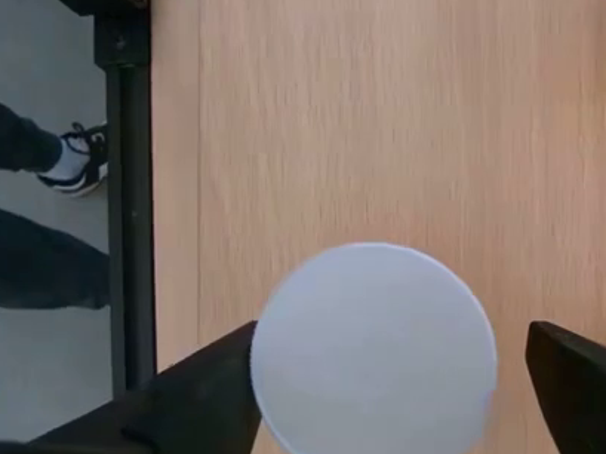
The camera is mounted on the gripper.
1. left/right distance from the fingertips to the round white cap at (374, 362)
Left by 0.3 inches
